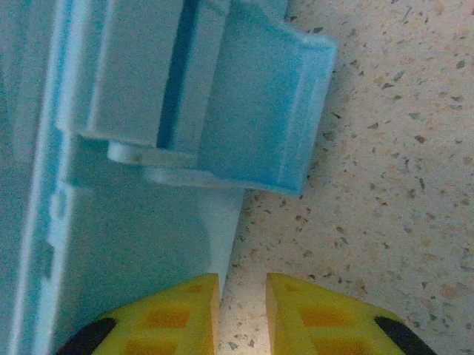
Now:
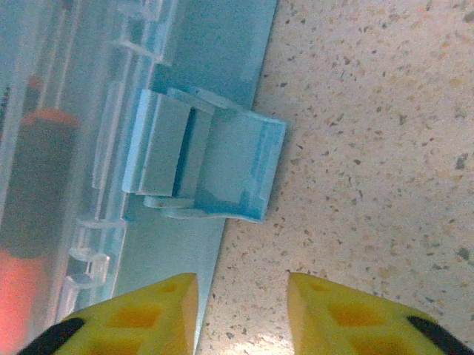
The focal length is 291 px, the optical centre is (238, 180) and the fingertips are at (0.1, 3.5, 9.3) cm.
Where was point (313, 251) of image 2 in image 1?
[348, 255]
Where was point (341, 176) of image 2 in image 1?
[394, 158]
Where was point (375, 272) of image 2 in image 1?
[436, 290]
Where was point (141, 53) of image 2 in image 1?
out of view
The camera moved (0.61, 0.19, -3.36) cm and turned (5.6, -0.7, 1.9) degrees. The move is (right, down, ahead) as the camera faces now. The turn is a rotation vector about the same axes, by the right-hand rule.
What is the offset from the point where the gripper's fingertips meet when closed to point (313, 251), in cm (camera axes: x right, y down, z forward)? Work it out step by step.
In image 1: (348, 255)
Lens distortion: small
With the camera's turn undone = (348, 255) rotated by (-5.6, 0.7, -1.9) degrees = (358, 283)
Disparity in x = 358 - 313 = 45 px
Pixels from centre = 358 - 238 = 120 px
Depth = (focal length * move right - pixels from centre * move ahead) / disparity = (291 * 0.61 - 120 * (-3.36)) / 45 = (177.51 - (-403.2)) / 45 = 580.71 / 45 = 12.9 cm
Right of the camera = (x - centre x) * depth / focal length = (313 - 238) * 12.9 / 291 = 3.3 cm
Down from the camera = (y - centre y) * depth / focal length = (251 - 180) * 12.9 / 291 = 3.1 cm
From the fingertips = (right, down, depth) - fingertips = (3.3, 3.1, 12.9) - (0.1, 3.5, 9.3) = (3.2, -0.4, 3.6) cm
Between the fingers? no
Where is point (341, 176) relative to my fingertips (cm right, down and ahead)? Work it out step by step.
In image 1: (394, 158)
Lens distortion: small
With the camera's turn undone = (394, 158) rotated by (-5.6, 0.7, -1.9) degrees = (398, 181)
Disparity in x = 398 - 341 = 57 px
Pixels from centre = 398 - 238 = 160 px
Depth = (focal length * move right - pixels from centre * move ahead) / disparity = (291 * 0.61 - 160 * (-3.36)) / 57 = (177.51 - (-537.6)) / 57 = 715.11 / 57 = 12.5 cm
Right of the camera = (x - centre x) * depth / focal length = (341 - 238) * 12.5 / 291 = 4.4 cm
Down from the camera = (y - centre y) * depth / focal length = (176 - 180) * 12.5 / 291 = -0.2 cm
From the fingertips = (right, down, depth) - fingertips = (4.4, -0.2, 12.5) - (0.1, 3.5, 9.3) = (4.3, -3.7, 3.2) cm
Between the fingers? no
